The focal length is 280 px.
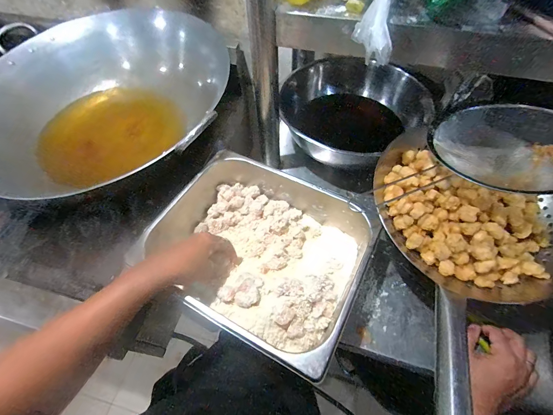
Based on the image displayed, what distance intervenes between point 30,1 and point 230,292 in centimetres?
103.2

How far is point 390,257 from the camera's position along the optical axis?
500 mm

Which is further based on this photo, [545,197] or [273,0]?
[545,197]

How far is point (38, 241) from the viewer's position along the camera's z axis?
576mm

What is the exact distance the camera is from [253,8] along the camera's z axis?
37.2cm

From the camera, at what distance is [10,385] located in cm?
25.5

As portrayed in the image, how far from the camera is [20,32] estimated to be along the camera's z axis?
2.282 ft

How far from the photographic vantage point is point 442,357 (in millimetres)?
293

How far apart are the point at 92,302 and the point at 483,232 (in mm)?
511

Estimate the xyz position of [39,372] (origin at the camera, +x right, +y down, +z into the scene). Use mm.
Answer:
(-229, 159, 268)

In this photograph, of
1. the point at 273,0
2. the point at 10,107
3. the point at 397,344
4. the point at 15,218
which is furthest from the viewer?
the point at 10,107

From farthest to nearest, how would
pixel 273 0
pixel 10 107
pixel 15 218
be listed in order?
1. pixel 10 107
2. pixel 15 218
3. pixel 273 0

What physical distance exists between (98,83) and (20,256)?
1.607 ft

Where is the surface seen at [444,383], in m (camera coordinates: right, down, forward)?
(0.164, 0.172, 0.272)

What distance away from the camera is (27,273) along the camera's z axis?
543 mm

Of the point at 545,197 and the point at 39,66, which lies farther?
the point at 39,66

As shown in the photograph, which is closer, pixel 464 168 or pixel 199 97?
pixel 464 168

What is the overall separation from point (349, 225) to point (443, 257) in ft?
0.491

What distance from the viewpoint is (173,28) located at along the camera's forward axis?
0.632 m

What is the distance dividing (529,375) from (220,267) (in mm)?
441

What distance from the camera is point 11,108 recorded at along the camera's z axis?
0.677 m

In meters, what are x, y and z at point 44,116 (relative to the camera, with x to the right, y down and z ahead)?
(-0.613, -0.239, 0.735)

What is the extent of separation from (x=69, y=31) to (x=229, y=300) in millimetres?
827
